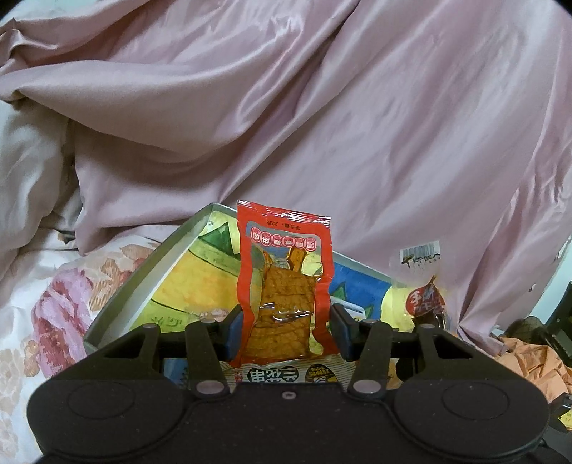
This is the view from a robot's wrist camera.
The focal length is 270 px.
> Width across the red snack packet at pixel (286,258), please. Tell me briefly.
Roughly 59 millimeters.
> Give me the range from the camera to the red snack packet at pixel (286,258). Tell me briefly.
Close to 180 millimeters.
